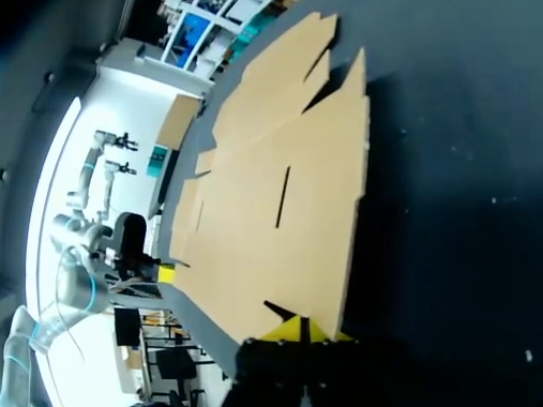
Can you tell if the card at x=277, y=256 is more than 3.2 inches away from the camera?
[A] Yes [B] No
A

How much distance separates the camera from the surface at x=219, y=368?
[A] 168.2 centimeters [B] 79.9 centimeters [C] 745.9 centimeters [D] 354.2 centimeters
A

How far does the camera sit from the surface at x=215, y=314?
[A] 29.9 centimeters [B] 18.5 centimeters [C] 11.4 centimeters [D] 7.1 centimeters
B

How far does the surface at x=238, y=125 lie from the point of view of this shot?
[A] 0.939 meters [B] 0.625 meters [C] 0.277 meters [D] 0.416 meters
C

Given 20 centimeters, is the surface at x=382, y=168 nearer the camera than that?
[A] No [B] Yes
B

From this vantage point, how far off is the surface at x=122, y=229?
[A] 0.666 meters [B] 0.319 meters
B

